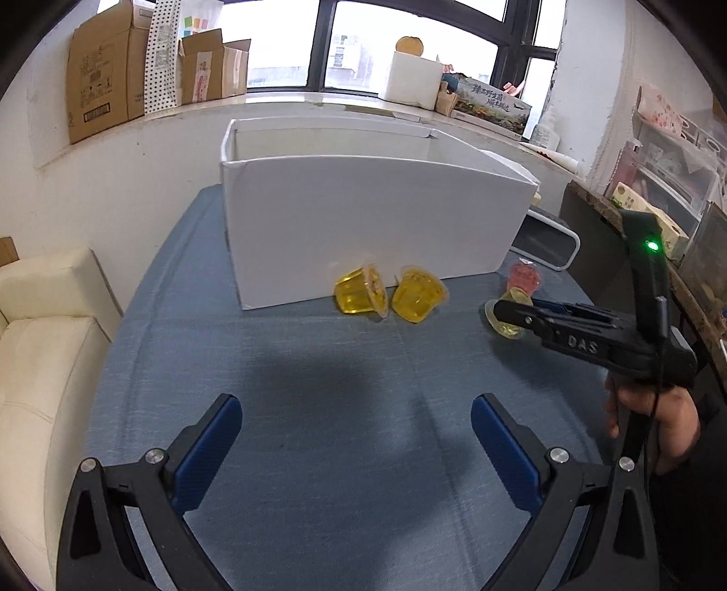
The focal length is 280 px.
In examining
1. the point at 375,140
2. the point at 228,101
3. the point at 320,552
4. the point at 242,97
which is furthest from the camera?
the point at 242,97

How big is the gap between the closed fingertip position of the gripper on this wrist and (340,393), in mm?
50

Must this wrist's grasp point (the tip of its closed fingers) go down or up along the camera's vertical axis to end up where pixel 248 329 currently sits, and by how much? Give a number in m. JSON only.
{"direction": "up", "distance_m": 0.024}

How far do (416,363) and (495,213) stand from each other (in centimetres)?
15.9

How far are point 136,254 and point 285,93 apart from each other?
0.579 meters

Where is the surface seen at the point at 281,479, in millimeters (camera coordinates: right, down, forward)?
(-43, 92, 132)

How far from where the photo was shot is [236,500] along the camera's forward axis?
0.118 meters

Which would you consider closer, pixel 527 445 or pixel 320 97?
pixel 527 445

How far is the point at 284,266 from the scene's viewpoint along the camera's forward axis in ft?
0.637

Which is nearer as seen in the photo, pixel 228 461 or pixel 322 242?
pixel 228 461

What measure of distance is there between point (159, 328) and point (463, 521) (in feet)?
0.843

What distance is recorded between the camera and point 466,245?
0.251 m

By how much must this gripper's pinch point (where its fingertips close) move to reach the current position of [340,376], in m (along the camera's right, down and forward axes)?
(-0.012, 0.007, 0.055)

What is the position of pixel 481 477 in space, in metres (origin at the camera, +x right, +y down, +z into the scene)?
(0.079, 0.104, 0.145)

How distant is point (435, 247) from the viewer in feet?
0.775

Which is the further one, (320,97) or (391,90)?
(391,90)

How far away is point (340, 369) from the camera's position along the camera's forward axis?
18.9 cm

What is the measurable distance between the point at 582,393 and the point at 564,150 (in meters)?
0.807

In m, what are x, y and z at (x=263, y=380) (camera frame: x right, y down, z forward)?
(-0.063, 0.044, 0.174)

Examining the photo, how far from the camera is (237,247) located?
16.8cm

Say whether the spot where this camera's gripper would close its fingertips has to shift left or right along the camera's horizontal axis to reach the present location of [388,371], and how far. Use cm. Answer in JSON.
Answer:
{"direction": "right", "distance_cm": 2.1}

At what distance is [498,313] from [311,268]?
161 mm

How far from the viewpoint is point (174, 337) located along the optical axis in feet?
0.598

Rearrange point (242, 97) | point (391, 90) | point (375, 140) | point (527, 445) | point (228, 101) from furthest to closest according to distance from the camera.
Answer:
point (391, 90) → point (242, 97) → point (228, 101) → point (375, 140) → point (527, 445)

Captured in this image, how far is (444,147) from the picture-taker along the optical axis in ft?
1.095

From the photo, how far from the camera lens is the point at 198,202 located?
331 mm

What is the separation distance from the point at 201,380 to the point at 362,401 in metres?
0.110
